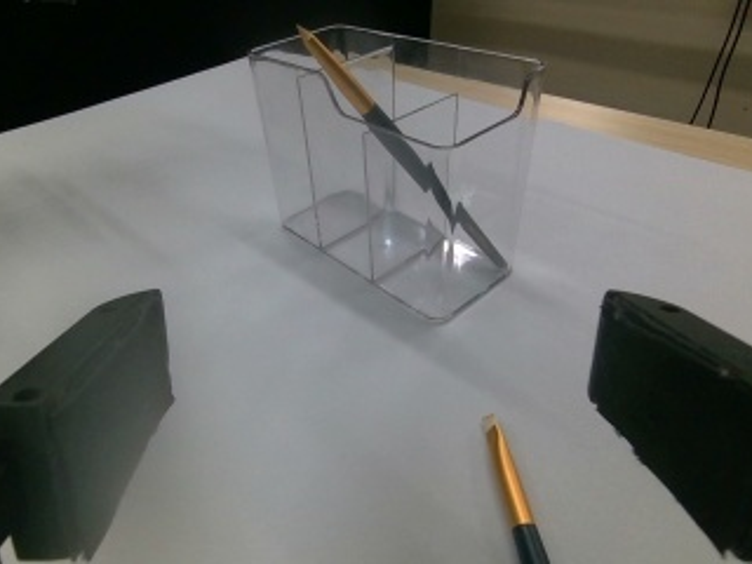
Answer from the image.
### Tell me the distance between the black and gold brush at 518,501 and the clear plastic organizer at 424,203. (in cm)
11

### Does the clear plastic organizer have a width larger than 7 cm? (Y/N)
Y

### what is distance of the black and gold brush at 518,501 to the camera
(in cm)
16

